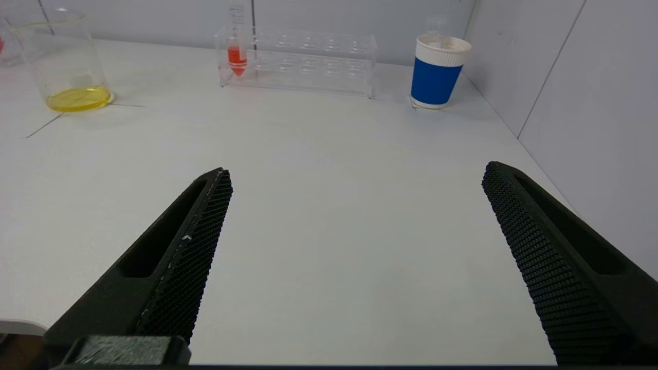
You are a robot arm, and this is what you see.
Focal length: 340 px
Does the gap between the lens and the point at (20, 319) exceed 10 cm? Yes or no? yes
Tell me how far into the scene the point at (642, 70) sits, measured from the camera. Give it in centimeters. around 28.5 cm
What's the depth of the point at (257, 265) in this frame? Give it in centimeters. around 26.0 cm
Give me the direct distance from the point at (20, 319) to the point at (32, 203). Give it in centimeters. around 12.5 cm
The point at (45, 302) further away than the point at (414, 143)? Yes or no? no
